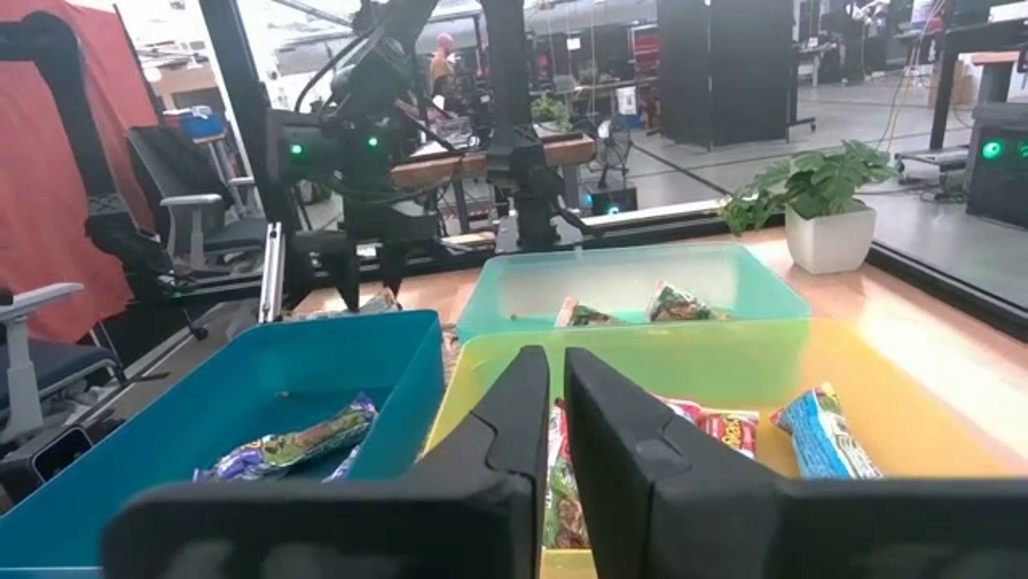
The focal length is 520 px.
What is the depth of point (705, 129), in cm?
422.9
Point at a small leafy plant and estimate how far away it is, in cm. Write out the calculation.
Position in the image: (811, 182)
Edges: (797, 157), (816, 217)
Span in pixels = sqrt((816 - 797)^2 + (217 - 157)^2) = 63 px
Real span ≈ 6.4 cm
Depth = focal length * real span / span in pixels = 520 * 6.4 / 63 = 52.8 cm
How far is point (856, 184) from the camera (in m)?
0.502
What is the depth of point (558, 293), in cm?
55.7
